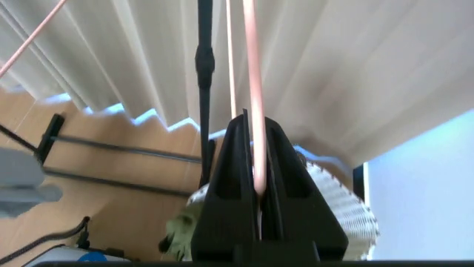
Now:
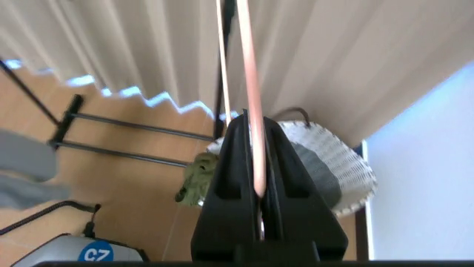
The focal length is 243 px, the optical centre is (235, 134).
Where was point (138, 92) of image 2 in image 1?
[122, 110]
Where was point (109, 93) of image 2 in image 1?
[91, 112]
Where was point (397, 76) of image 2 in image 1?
[405, 104]
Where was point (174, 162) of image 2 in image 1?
[163, 188]
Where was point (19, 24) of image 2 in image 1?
out of view
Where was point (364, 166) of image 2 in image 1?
[365, 211]
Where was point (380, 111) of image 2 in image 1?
[384, 137]
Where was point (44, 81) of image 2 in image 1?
[21, 98]
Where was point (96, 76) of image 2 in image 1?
[73, 93]
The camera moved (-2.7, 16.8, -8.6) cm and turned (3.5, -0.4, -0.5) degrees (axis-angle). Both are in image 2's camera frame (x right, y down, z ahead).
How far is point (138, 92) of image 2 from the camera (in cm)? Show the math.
Same point in image 1: (122, 110)
Lens distortion: small
Without the rotation = (122, 110) rotated by (-3.5, 0.4, 0.5) degrees = (125, 124)
Disparity in y = 124 - 92 = 32 px
Pixels from centre = 124 - 134 = -10 px
Depth = (focal length · move down - pixels from centre · move ahead) / disparity = (243 · 16.8 - (-10) · (-8.6)) / 32 = (4082.4 - 86) / 32 = 3996.4 / 32 = 124.9 cm
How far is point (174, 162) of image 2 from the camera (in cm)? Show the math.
Same point in image 1: (163, 188)
Lens distortion: small
Without the rotation = (163, 188) rotated by (-3.5, 0.4, 0.5) degrees = (163, 203)
Disparity in y = 203 - 162 = 41 px
Pixels from centre = 203 - 134 = 69 px
Depth = (focal length · move down - pixels from centre · move ahead) / disparity = (243 · 16.8 - 69 · (-8.6)) / 41 = (4082.4 - (-593.4)) / 41 = 4675.8 / 41 = 114.0 cm
